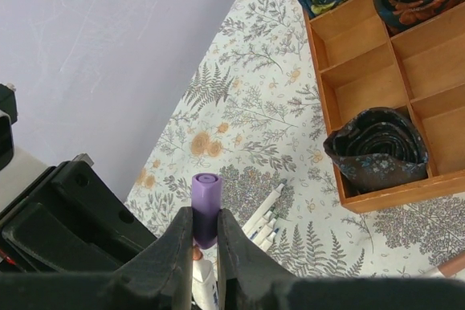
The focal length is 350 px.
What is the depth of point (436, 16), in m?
0.36
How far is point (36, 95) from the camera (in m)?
0.59
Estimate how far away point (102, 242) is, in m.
0.20
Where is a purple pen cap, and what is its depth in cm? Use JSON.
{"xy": [208, 182], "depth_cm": 13.8}
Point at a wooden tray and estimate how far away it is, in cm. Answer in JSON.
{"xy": [442, 71], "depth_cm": 37.9}
